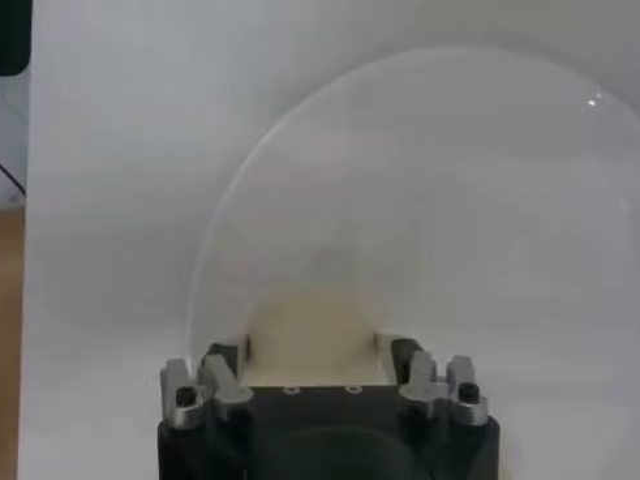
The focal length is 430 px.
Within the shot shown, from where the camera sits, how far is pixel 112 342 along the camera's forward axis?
0.228m

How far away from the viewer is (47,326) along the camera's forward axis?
0.225m

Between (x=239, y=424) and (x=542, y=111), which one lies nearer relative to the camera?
(x=239, y=424)

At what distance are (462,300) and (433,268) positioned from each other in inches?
1.00

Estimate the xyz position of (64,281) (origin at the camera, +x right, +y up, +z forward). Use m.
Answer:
(-0.139, -0.022, 0.226)

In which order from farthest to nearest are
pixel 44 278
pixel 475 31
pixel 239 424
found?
pixel 475 31 > pixel 44 278 > pixel 239 424

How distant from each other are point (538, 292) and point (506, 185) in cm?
6.5

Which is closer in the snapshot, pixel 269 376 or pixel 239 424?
pixel 239 424

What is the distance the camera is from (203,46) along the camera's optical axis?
0.778 feet

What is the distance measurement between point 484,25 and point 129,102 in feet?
0.677

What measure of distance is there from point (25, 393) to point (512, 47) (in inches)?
13.25

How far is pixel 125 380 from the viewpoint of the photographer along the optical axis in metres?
0.228

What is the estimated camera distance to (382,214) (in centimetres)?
24.6

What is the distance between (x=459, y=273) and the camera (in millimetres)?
252

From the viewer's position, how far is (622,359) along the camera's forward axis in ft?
0.867

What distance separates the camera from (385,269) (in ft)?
0.806

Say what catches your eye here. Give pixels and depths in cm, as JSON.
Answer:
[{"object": "cream bun", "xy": [313, 333], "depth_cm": 23.9}, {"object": "plate", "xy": [459, 196], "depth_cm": 25.1}]

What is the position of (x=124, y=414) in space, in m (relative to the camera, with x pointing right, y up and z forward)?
(-0.107, -0.095, 0.228)
